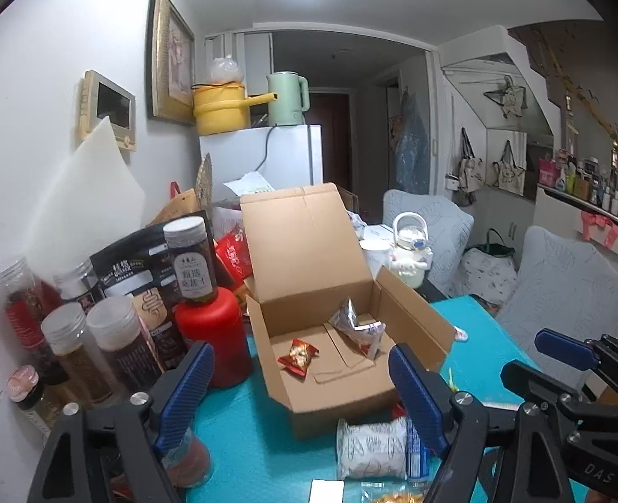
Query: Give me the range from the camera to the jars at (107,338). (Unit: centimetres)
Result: 19.2 centimetres
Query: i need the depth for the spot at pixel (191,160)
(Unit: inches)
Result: 42.4 inches
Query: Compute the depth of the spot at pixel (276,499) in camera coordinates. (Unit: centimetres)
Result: 20.9 centimetres
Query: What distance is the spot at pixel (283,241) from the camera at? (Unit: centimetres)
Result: 52.2 centimetres
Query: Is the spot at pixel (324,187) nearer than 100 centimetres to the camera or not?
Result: yes
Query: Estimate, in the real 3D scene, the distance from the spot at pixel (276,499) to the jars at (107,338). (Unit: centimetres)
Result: 26.8 centimetres
